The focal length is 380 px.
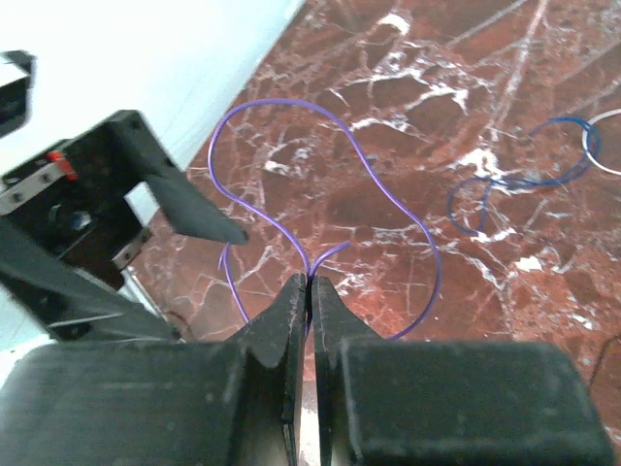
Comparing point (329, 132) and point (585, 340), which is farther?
point (329, 132)

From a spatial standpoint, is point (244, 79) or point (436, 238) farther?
point (244, 79)

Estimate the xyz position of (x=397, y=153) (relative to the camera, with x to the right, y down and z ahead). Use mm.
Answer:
(107, -105, 485)

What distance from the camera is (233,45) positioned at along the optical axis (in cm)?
71.7

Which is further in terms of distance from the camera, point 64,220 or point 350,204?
point 350,204

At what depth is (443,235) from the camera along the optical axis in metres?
0.414

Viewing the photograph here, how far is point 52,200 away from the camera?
0.770ft

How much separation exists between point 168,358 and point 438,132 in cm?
48.4

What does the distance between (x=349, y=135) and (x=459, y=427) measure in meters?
0.532

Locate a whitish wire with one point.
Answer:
(584, 139)

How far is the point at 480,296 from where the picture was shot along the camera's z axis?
0.373m

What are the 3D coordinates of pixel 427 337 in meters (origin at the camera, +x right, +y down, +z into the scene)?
(0.115, 0.102, 0.383)

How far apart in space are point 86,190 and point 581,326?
400 millimetres

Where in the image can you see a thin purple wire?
(291, 101)

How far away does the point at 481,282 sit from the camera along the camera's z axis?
14.85 inches

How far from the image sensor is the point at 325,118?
1.878 feet

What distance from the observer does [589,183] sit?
362 millimetres

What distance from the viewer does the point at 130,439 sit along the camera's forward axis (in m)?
0.029

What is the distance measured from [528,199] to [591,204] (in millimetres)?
53
